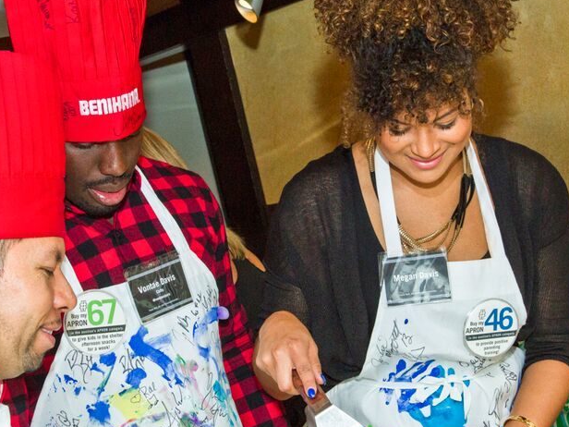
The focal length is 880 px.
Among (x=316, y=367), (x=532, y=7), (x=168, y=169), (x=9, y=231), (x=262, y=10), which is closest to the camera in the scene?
(x=9, y=231)

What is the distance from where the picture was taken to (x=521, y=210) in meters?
1.51

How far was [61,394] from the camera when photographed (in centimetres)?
139

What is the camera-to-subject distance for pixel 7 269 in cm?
105

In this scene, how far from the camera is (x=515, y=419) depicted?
1.44 meters

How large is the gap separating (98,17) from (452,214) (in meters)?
0.68

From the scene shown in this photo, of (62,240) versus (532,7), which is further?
(532,7)

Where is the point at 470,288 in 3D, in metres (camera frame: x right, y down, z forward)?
(0.31, 0.13, 1.49)

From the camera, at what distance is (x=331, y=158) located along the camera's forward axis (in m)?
1.58

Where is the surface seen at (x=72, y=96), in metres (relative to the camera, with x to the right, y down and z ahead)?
(-0.33, -0.18, 1.36)

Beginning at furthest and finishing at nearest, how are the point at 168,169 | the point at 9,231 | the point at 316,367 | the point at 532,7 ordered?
the point at 532,7, the point at 168,169, the point at 316,367, the point at 9,231

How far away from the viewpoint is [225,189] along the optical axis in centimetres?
319

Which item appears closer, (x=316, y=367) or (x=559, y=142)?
(x=316, y=367)

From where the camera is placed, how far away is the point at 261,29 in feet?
9.60

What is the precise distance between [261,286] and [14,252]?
104 cm

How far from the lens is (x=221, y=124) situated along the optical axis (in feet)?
10.3

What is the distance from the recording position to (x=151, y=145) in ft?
5.85

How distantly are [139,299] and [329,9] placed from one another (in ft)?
1.87

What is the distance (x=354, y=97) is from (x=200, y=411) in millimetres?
580

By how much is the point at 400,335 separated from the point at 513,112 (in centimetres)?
103

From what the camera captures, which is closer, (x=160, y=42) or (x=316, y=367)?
(x=316, y=367)

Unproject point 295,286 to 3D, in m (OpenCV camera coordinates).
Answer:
(0.02, 0.13, 1.53)

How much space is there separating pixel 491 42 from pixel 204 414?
2.51 feet
